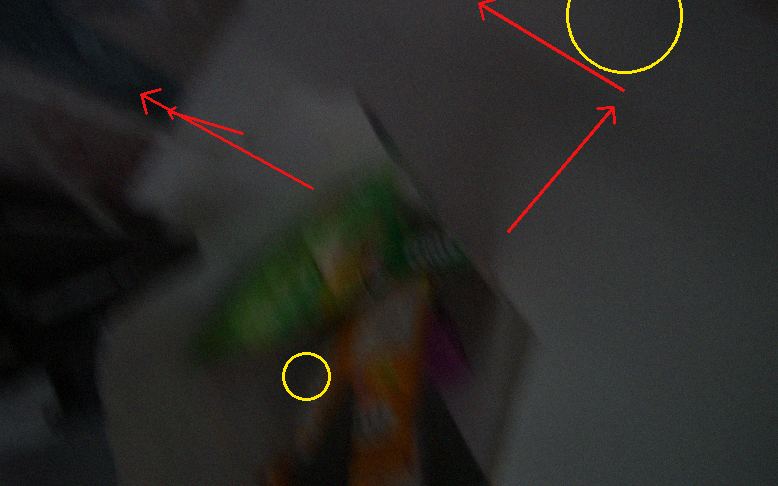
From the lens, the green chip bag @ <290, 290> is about 17.6 cm away.
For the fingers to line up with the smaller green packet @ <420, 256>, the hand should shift 2.6 cm to the right.
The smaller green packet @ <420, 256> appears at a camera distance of 21.9 cm.
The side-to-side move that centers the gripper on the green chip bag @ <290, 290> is 6.3 cm to the left.
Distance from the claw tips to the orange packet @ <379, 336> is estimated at 8.6 cm.
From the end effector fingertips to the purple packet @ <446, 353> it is 12.2 cm.
